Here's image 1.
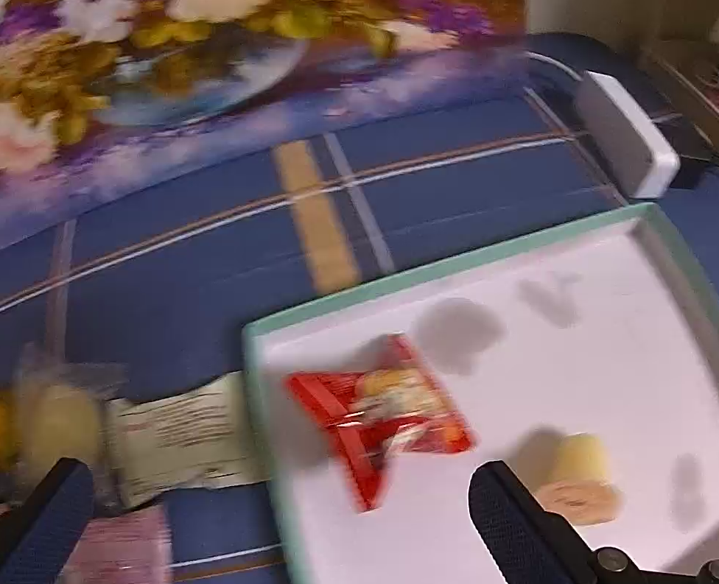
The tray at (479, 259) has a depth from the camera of 26.8 cm.
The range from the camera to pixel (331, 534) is 21.2 cm.
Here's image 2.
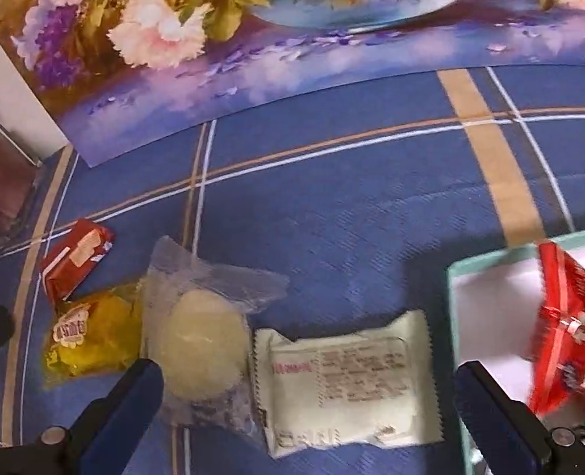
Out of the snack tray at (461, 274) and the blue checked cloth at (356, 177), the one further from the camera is the blue checked cloth.
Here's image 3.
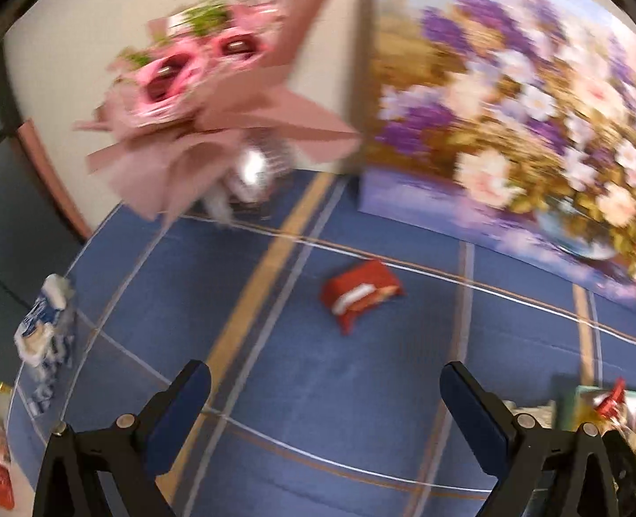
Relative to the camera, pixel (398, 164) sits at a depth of 30.9 cm.
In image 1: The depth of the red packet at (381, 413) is 19.8 cm.
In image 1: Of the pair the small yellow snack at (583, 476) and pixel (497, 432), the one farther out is pixel (497, 432).
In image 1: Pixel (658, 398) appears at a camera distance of 23.8 cm.
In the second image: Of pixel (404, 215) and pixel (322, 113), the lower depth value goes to pixel (404, 215).
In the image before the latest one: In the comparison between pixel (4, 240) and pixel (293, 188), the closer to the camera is pixel (293, 188).
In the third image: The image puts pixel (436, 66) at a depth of 21.4 cm.
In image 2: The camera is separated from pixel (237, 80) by 26.3 cm.
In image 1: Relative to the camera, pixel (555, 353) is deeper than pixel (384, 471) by 7.0 cm.
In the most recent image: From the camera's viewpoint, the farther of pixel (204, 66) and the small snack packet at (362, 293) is the small snack packet at (362, 293).
